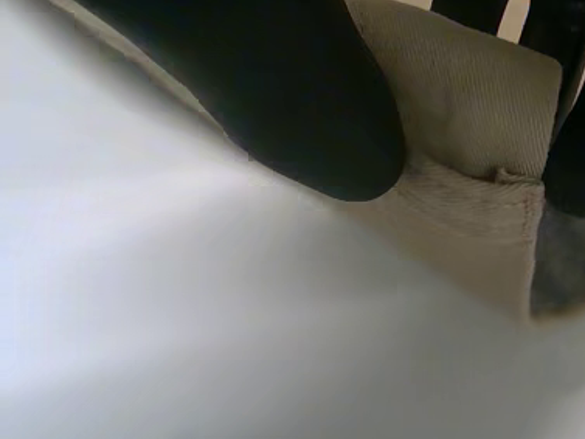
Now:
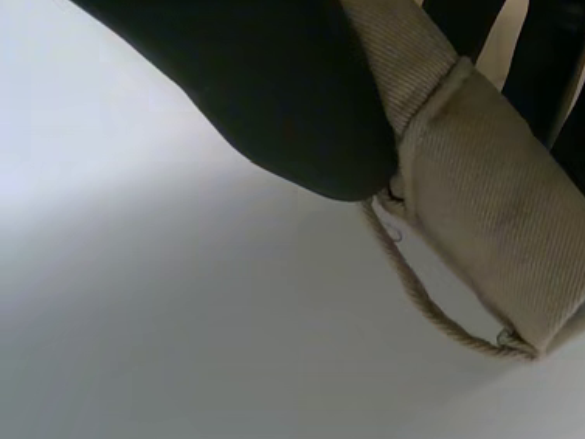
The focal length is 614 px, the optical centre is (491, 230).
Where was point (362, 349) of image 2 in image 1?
out of view
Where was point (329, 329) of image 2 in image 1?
out of view
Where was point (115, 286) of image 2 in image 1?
out of view
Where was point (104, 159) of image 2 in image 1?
out of view
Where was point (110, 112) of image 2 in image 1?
out of view
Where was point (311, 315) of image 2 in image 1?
out of view
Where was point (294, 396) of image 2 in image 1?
out of view
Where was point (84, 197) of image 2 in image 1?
out of view
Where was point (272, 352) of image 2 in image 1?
out of view
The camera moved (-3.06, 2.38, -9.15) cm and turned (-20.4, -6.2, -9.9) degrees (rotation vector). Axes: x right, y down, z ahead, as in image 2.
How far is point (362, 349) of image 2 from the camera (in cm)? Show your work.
Match in image 1: out of view, so can't triangulate
Depth ~ 24.5 cm
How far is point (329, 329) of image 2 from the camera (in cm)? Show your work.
Match in image 1: out of view, so can't triangulate
Depth ~ 24.3 cm
